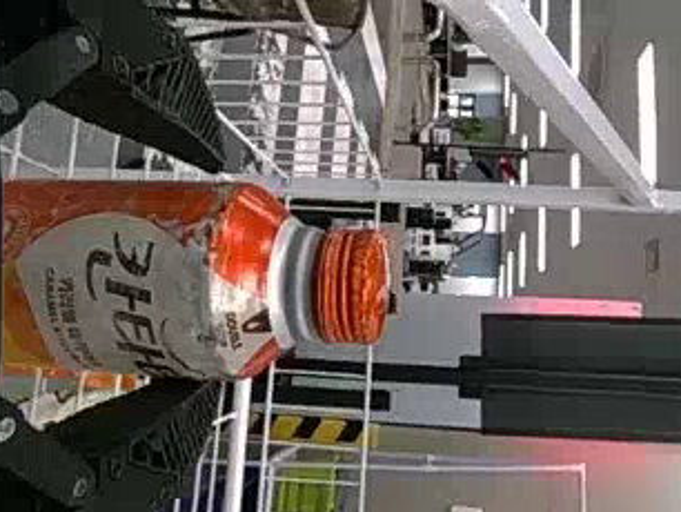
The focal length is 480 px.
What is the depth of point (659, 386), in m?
1.272
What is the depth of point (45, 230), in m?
0.139
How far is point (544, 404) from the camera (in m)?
1.291
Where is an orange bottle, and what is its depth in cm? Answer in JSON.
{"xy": [170, 281], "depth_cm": 13.2}
